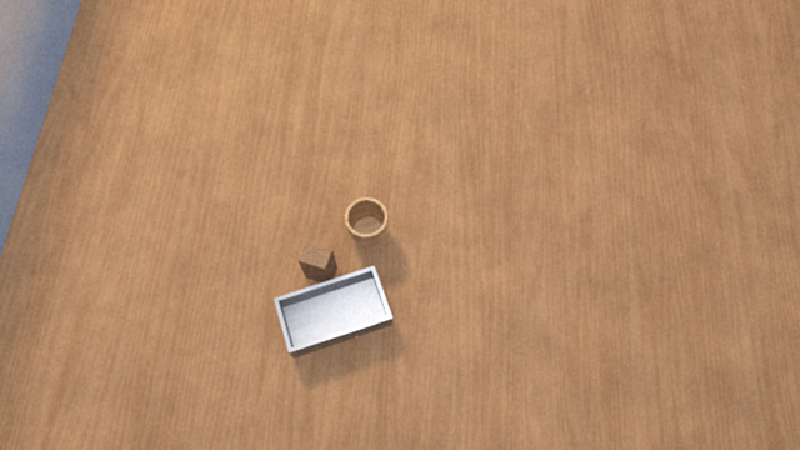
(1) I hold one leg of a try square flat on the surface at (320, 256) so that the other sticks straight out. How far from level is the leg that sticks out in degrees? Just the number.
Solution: 89
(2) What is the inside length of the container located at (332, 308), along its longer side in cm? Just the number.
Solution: 11.6
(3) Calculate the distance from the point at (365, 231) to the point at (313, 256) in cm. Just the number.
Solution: 9.7
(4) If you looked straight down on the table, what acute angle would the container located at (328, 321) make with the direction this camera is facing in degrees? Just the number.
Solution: 72
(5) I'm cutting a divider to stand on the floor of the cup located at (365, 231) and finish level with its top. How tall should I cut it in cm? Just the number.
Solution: 4.4
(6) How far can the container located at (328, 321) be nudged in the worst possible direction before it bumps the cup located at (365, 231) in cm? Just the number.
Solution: 3.2
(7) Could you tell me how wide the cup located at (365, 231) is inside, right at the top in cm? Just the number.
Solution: 4.5
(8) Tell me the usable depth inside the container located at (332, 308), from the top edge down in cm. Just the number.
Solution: 3.1
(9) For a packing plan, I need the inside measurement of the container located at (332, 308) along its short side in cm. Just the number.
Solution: 5.9
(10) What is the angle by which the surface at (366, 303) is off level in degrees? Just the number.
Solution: 0
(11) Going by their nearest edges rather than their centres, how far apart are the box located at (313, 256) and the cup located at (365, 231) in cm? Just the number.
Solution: 3.4
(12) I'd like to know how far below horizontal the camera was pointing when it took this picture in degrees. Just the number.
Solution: 68
